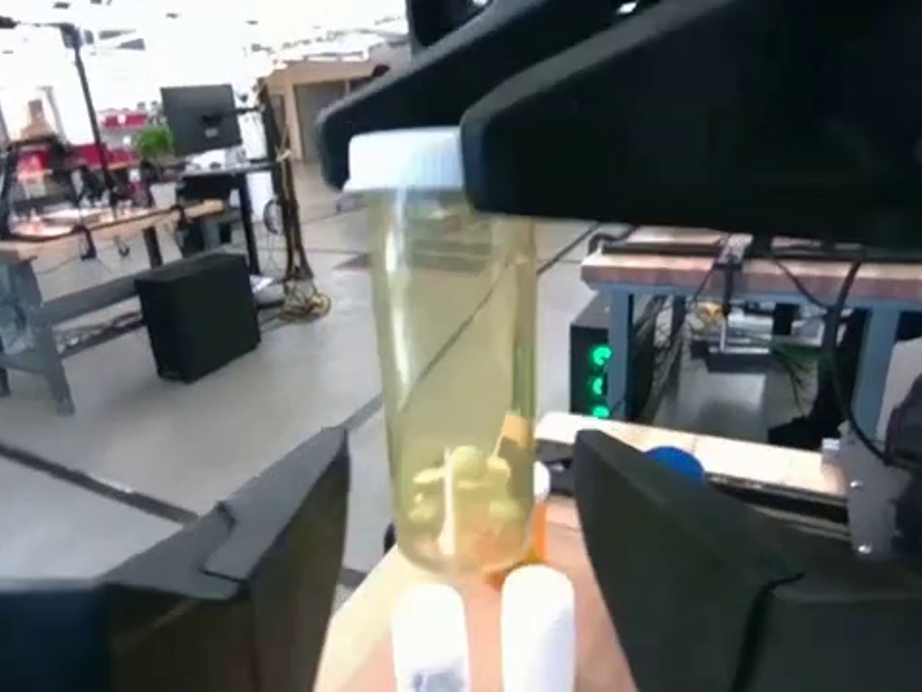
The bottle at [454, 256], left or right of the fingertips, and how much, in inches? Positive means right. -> -0.2
